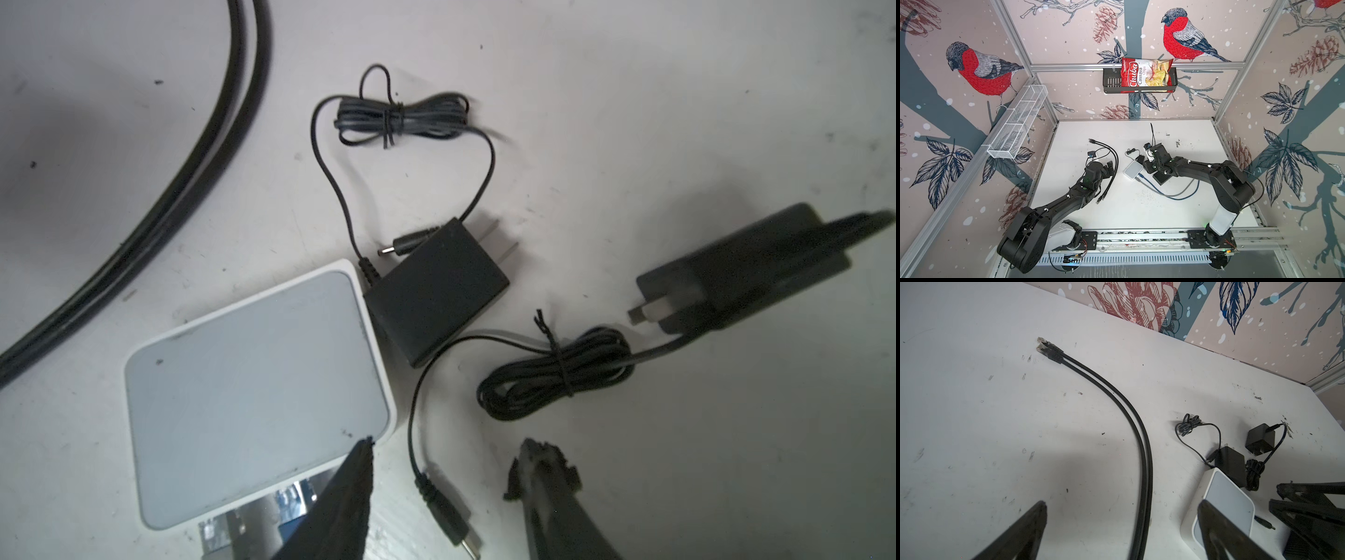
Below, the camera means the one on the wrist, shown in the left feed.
200 millimetres: is the switch at (257, 388) wider than that? Format: JSON
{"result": false}
From the image, estimate how long the switch at (257, 388) really is. (in mm) Format: JSON
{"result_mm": 102}
